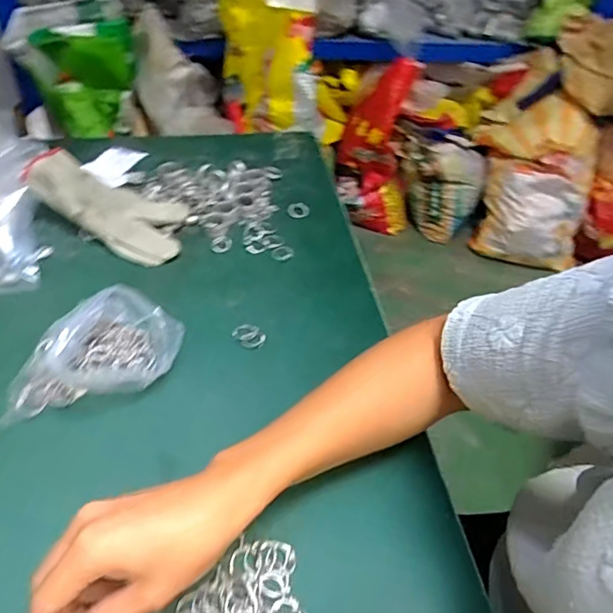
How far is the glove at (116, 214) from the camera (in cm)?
57.4
